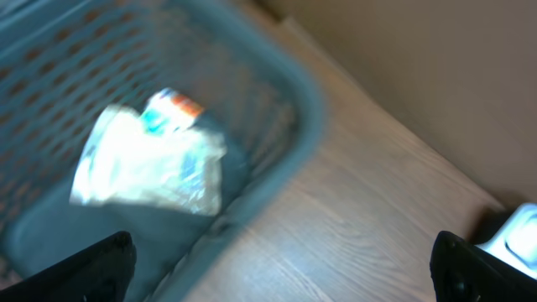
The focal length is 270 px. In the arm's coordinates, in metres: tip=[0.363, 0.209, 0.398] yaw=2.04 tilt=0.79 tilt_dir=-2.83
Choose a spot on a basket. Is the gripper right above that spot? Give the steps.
Basket: pixel (94, 53)
Spot straight below the gripper: (231, 243)
Error right in the image ≈ -0.188 m
Error up in the image ≈ 0.223 m
Image right, in the arm's axes = (cos(yaw), sin(yaw)) = (cos(2.04), sin(2.04)) = (-0.452, 0.892)
Image up, in the arm's axes = (-sin(yaw), cos(yaw)) = (-0.892, -0.452)
Move = error right × image right + error up × image up = -0.188 × (-0.452, 0.892) + 0.223 × (-0.892, -0.452) = (-0.114, -0.268) m
Goal = tip + move = (0.363, 0.209) + (-0.114, -0.268) = (0.249, -0.059) m
Distance to move = √((-0.114)² + (-0.268)²) = 0.291 m
Lined up (within 0.02 m)? 0.291 ≥ 0.02, so no
